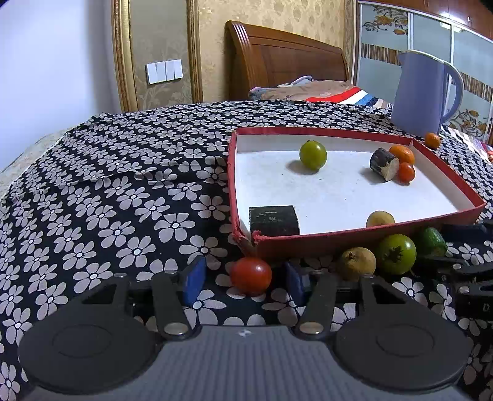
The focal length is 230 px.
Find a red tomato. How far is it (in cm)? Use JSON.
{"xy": [251, 275], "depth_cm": 14.2}
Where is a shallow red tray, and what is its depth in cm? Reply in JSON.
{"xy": [364, 237], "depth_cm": 15.2}
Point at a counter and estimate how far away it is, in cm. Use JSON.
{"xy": [117, 191], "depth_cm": 24.8}
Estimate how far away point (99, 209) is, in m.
0.22
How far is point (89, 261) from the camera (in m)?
0.16
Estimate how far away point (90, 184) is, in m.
0.26
